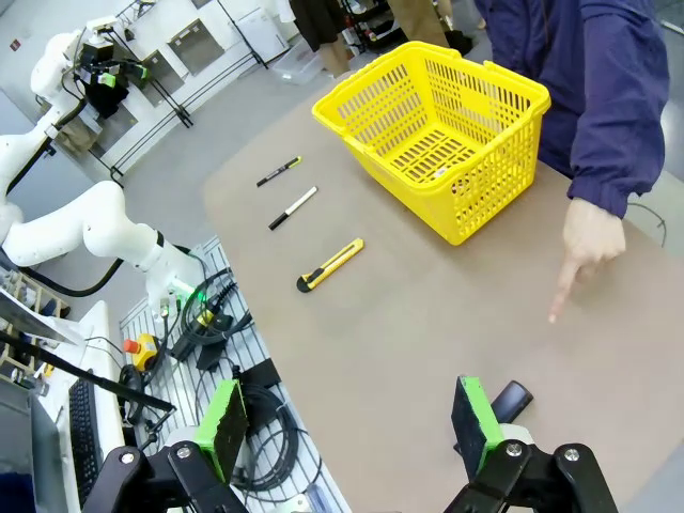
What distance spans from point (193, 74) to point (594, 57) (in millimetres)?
4307

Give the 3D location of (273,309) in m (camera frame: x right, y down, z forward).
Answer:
(-0.130, 0.082, 0.711)

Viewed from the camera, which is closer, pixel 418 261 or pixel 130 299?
pixel 418 261

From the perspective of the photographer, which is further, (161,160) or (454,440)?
(161,160)

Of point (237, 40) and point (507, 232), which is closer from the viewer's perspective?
point (507, 232)

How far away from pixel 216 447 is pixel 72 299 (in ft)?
12.79

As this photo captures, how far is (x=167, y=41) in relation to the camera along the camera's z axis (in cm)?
336.1

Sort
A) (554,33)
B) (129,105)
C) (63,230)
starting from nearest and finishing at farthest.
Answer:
1. (554,33)
2. (63,230)
3. (129,105)

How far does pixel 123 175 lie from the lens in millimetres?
3922

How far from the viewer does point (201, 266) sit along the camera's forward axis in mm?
1088

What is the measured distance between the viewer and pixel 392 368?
1.815ft

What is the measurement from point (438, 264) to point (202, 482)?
56.9 cm

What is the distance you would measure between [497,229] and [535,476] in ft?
1.85

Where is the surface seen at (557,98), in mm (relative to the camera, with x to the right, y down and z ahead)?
(424, -329, 635)

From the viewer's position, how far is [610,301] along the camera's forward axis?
0.45 meters

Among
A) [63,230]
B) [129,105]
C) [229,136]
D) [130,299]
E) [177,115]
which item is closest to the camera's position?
[63,230]

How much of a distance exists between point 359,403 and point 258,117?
9.963ft

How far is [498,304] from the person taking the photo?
0.53m

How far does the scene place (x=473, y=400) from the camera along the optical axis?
4.55 inches

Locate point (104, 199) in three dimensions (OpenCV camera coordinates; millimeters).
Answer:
(-584, -162, 817)

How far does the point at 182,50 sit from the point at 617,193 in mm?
4368

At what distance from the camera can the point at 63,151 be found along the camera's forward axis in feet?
10.29

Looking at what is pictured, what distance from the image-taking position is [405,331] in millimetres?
576
